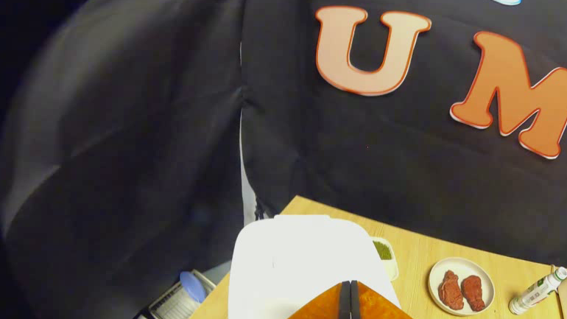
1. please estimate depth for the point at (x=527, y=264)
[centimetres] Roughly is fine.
37 centimetres.
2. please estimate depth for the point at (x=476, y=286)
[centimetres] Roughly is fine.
35 centimetres.
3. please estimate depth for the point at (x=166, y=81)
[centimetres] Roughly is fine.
60 centimetres.
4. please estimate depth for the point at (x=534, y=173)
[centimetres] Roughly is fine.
35 centimetres.
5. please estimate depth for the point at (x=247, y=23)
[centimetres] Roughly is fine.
75 centimetres.
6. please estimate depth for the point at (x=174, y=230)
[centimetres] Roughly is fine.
78 centimetres.
